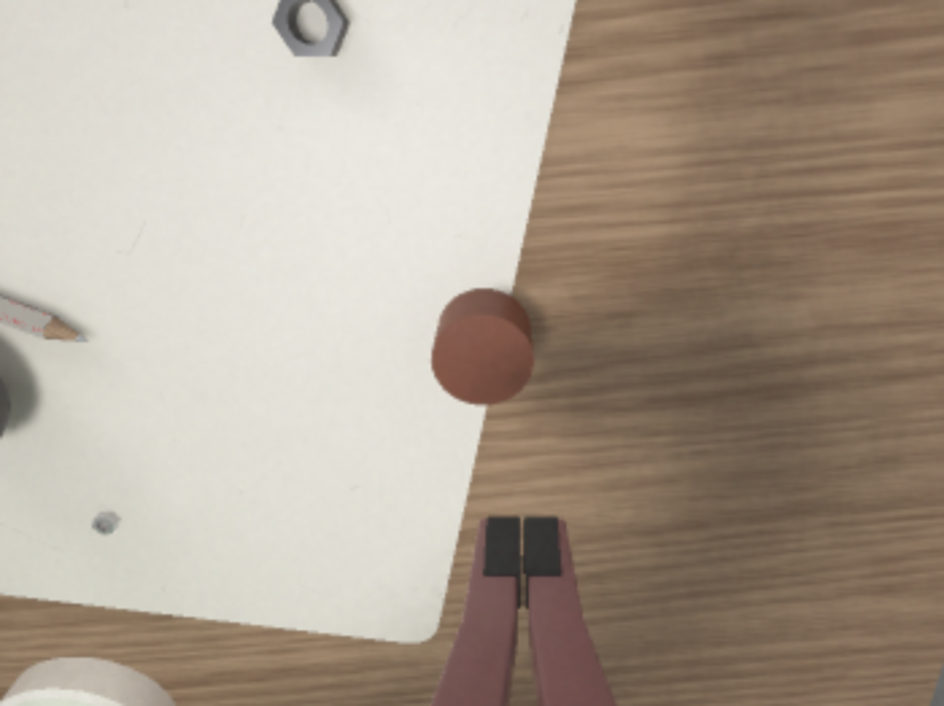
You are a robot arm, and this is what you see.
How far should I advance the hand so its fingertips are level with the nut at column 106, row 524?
10 centimetres
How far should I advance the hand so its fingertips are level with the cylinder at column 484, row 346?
9 centimetres
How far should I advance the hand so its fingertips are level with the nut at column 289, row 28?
11 centimetres
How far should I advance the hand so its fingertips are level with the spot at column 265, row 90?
11 centimetres
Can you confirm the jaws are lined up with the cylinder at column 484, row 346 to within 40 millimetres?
yes
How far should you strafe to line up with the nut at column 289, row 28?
left 7 centimetres
